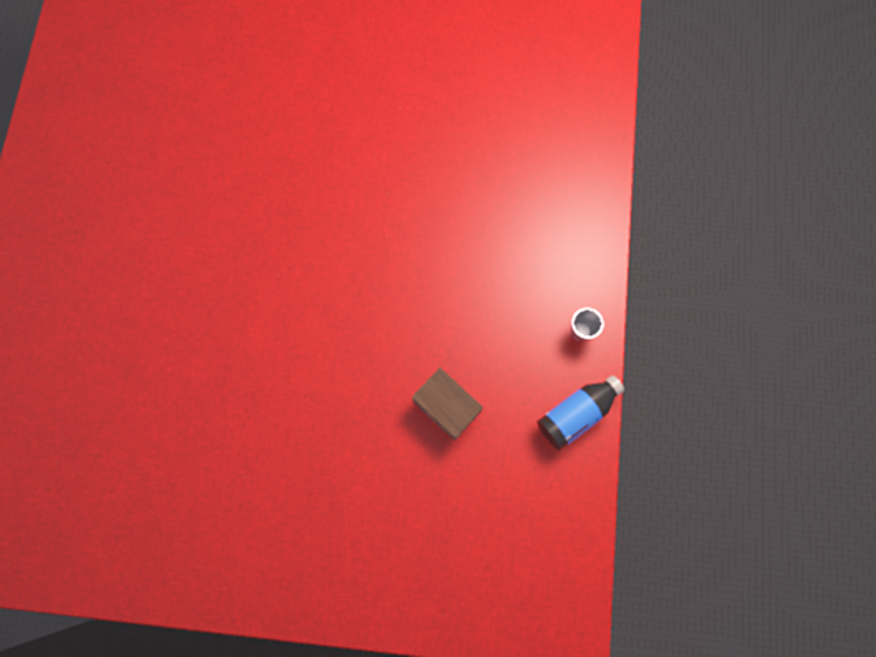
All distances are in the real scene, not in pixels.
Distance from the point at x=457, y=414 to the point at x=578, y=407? ~17.7 centimeters
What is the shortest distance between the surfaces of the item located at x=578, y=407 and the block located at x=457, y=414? ~8.3 centimeters
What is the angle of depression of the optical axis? ~76 deg
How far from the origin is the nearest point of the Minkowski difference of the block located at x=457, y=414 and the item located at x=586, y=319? ~18.0 centimeters
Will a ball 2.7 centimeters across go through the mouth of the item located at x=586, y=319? Yes
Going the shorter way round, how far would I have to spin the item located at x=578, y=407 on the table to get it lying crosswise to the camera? ~36 deg
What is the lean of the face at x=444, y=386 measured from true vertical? ~90 deg
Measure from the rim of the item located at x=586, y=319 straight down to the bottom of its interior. ~5.4 centimeters
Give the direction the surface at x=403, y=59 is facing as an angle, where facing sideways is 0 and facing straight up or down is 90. ~90 deg
